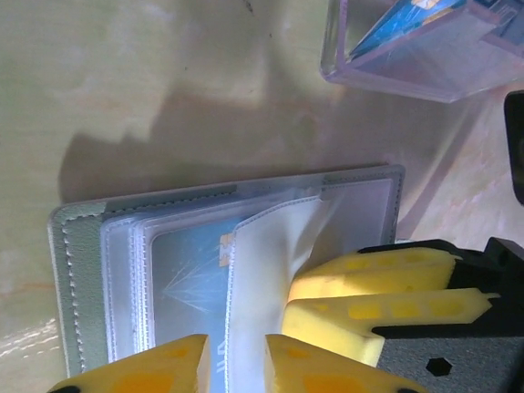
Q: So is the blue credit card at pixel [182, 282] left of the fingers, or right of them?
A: left
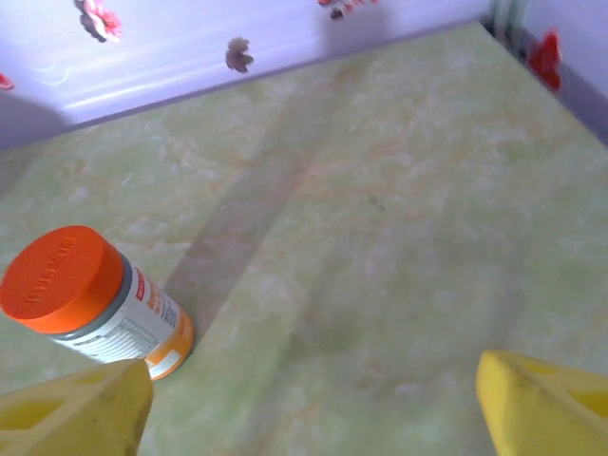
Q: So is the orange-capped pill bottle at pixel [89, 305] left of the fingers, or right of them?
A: left
